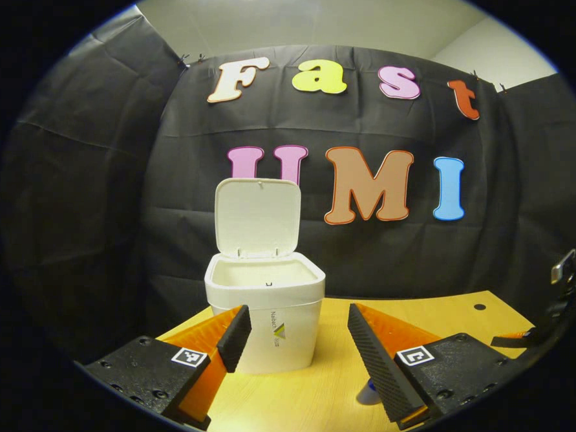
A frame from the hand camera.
Could you tell me the width of the lid at (256, 202)?
Answer: 188 mm wide.
What is the direct line distance between the lid at (256, 202) and the white desktop bin at (262, 276)?
Answer: Estimated: 197 mm.
